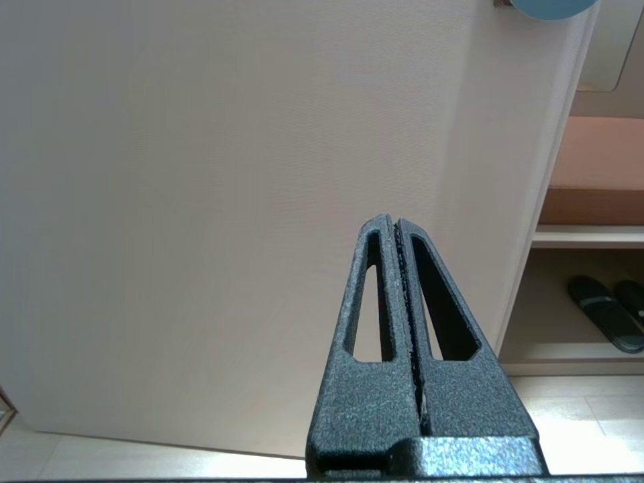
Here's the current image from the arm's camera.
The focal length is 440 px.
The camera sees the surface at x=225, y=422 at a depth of 82.5 centimeters.
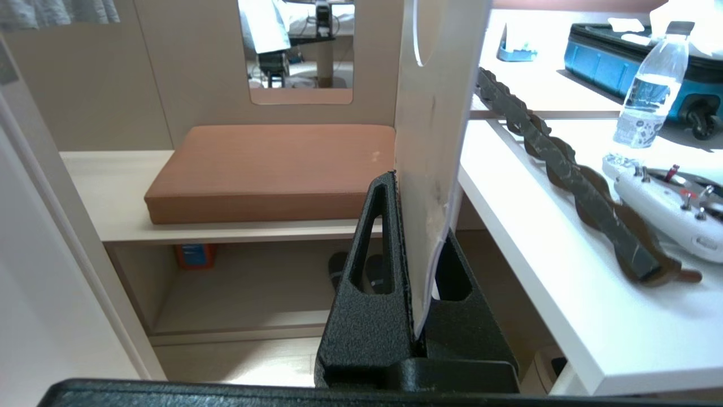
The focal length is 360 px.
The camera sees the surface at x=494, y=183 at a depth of 55.0 centimeters.
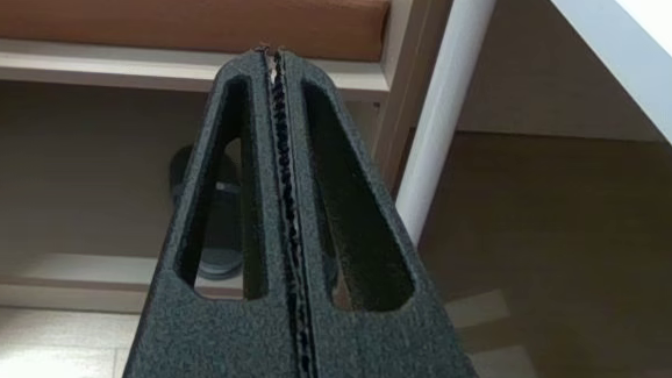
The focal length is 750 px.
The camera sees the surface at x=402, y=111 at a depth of 88.5 centimeters.
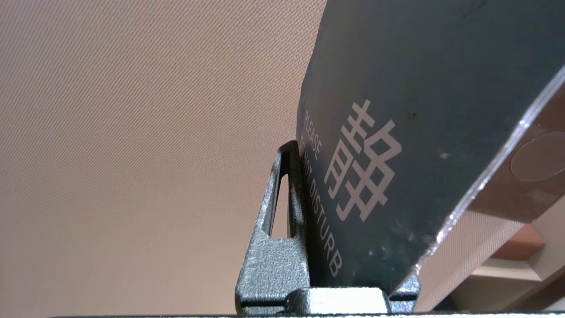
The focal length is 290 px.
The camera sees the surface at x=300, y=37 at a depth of 14.3 centimeters.
